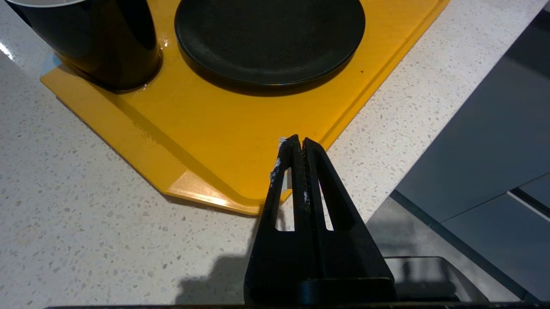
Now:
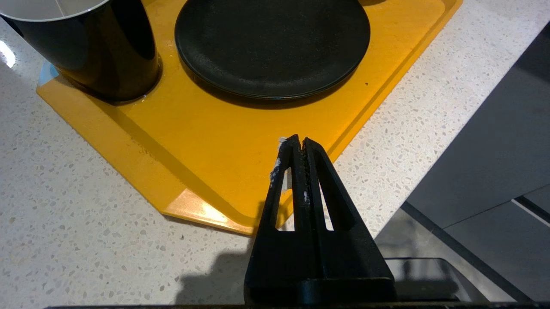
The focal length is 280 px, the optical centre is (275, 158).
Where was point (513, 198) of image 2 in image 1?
[508, 190]
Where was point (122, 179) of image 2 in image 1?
[125, 164]
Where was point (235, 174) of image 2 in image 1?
[235, 158]
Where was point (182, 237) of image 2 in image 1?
[183, 218]
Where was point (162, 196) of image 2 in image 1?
[164, 178]
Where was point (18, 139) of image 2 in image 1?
[22, 126]
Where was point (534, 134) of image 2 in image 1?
[528, 126]
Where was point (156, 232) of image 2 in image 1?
[158, 213]
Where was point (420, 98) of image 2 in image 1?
[414, 85]
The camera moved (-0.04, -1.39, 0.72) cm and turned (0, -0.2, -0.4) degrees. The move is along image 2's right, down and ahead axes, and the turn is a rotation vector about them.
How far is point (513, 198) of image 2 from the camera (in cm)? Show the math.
Same point in image 1: (508, 190)
Lens distortion: small
Without the rotation = (508, 190) rotated by (0, 0.2, 0.4) degrees = (509, 192)
Shift in y = 192 - 198 = -6 px, too small to triangulate
Depth ≈ 67.5 cm
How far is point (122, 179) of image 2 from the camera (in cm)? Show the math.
Same point in image 1: (125, 164)
Lens distortion: small
Without the rotation = (125, 164) rotated by (0, 0.2, 0.4) degrees = (126, 163)
Shift in y = 163 - 179 = -16 px
Pixels from centre = 163 - 158 = 5 px
Depth = (focal length × move down - pixels from centre × move ahead) / shift = (280 × (-1.39) - 5 × 0.72) / (-16) = (-389.2 - 3.6) / (-16) = -392.8 / (-16) = 24.6 cm
